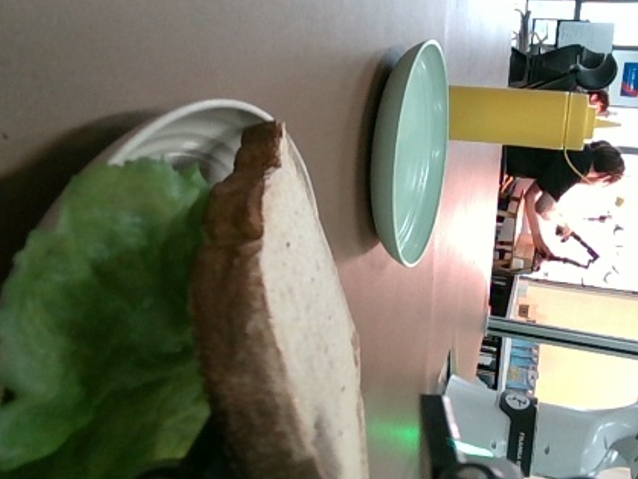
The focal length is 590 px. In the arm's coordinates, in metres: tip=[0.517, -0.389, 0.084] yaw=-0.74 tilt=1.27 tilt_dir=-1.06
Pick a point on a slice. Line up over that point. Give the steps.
Slice: pixel (278, 340)
Going straight down, the gripper lands at: (335, 426)
Error right in the image: about -0.030 m
Error up in the image: about 0.051 m
Image right, in the arm's axes = (cos(yaw), sin(yaw)) = (cos(-0.74), sin(-0.74)) = (0.738, -0.674)
Image up, in the arm's axes = (-sin(yaw), cos(yaw)) = (0.674, 0.738)
Move = error right * image right + error up * image up = -0.030 * (0.738, -0.674) + 0.051 * (0.674, 0.738) = (0.012, 0.058) m
Target = tip + move = (0.517, -0.389) + (0.012, 0.058) = (0.529, -0.331) m
Distance to move = sqrt(0.012^2 + 0.058^2) = 0.059 m
Lined up already (within 0.02 m)? 0.059 >= 0.02, so no
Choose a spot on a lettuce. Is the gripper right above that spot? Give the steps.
Lettuce: pixel (90, 322)
Going straight down, the gripper lands at: (335, 426)
Error right in the image: about -0.027 m
Error up in the image: about 0.043 m
Image right, in the arm's axes = (cos(yaw), sin(yaw)) = (cos(-0.74), sin(-0.74)) = (0.738, -0.674)
Image up, in the arm's axes = (-sin(yaw), cos(yaw)) = (0.674, 0.738)
Move = error right * image right + error up * image up = -0.027 * (0.738, -0.674) + 0.043 * (0.674, 0.738) = (0.009, 0.050) m
Target = tip + move = (0.517, -0.389) + (0.009, 0.050) = (0.526, -0.339) m
Distance to move = sqrt(0.009^2 + 0.050^2) = 0.051 m
Lined up (within 0.02 m)? 0.051 >= 0.02, so no
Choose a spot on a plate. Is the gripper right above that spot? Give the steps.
Plate: pixel (409, 144)
Going straight down, the gripper lands at: (335, 426)
Error right in the image: about 0.411 m
Error up in the image: about -0.045 m (as if seen from straight overhead; perspective puts the point's pixel above the landing spot)
Image right, in the arm's axes = (cos(yaw), sin(yaw)) = (cos(-0.74), sin(-0.74)) = (0.738, -0.674)
Image up, in the arm's axes = (-sin(yaw), cos(yaw)) = (0.674, 0.738)
Move = error right * image right + error up * image up = 0.411 * (0.738, -0.674) + (-0.045) * (0.674, 0.738) = (0.273, -0.310) m
Target = tip + move = (0.517, -0.389) + (0.273, -0.310) = (0.790, -0.699) m
Distance to move = sqrt(0.273^2 + (-0.310)^2) = 0.413 m
Lined up (within 0.02 m)? 0.413 >= 0.02, so no
